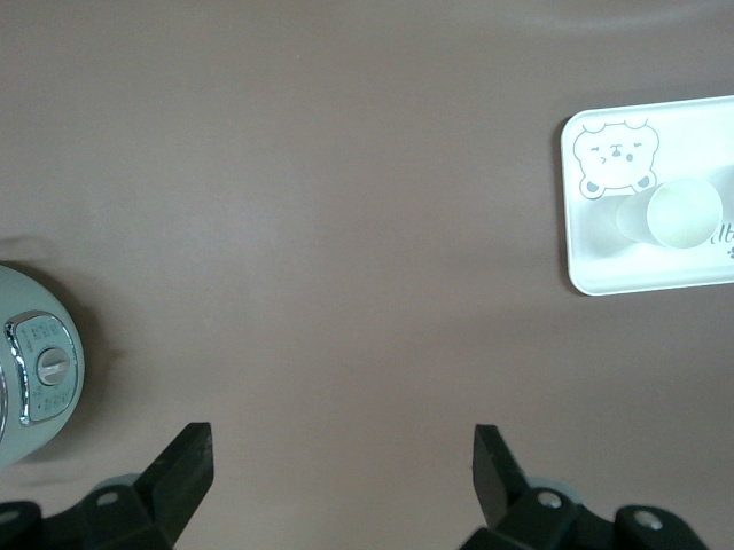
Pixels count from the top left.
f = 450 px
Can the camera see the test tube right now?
No
Find the distance between the spot at (460, 164) and the spot at (225, 392). In m, please.
0.411
